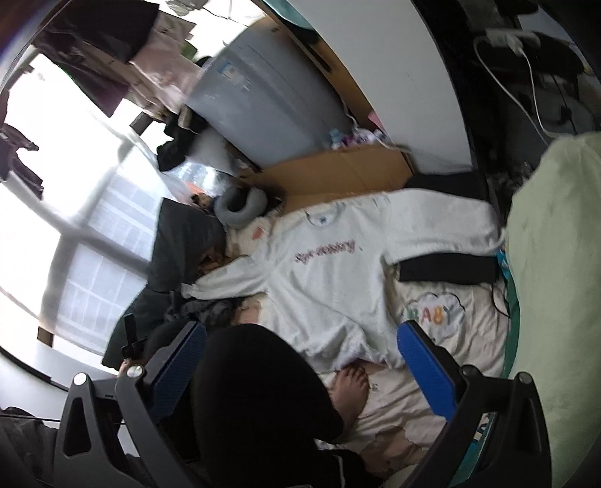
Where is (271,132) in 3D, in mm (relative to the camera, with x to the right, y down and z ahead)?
(-136, -520, 883)

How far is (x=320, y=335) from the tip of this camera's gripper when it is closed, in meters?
0.63

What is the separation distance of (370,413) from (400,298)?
0.34m

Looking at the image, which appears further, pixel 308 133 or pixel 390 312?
pixel 308 133

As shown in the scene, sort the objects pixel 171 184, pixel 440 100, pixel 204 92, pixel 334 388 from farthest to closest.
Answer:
pixel 171 184 → pixel 204 92 → pixel 334 388 → pixel 440 100

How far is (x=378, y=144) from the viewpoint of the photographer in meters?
0.66

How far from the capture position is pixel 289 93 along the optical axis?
2.369 feet

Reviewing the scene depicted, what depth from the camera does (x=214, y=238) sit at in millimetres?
1234

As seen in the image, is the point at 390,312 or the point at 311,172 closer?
the point at 390,312

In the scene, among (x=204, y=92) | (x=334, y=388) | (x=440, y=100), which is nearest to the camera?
(x=440, y=100)

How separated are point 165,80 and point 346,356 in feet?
3.59

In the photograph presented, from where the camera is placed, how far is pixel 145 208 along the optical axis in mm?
1070

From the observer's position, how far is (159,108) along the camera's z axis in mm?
745

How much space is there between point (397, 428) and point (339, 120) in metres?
1.16

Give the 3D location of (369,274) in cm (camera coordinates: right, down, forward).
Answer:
(21.1, 6.5, 71.4)

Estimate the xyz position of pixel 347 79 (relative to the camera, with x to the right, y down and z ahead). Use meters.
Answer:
(0.179, -0.713, 0.729)

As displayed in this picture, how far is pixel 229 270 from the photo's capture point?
109.0cm

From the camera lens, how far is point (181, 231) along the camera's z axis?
3.724 ft

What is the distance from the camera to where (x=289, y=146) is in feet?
3.07

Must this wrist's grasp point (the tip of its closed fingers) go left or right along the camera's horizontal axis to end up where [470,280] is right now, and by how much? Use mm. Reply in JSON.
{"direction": "right", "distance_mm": 414}

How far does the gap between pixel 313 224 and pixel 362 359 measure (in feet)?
1.98

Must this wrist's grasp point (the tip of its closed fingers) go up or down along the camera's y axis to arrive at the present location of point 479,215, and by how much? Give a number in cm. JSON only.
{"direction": "up", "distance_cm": 13.9}

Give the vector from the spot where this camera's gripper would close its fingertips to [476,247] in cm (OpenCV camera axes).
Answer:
(42.2, -5.2, 31.8)

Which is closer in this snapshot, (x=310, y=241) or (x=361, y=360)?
(x=361, y=360)

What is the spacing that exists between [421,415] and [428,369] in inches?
21.70

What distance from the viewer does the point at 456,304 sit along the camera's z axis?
501 millimetres

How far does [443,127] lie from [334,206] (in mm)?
567
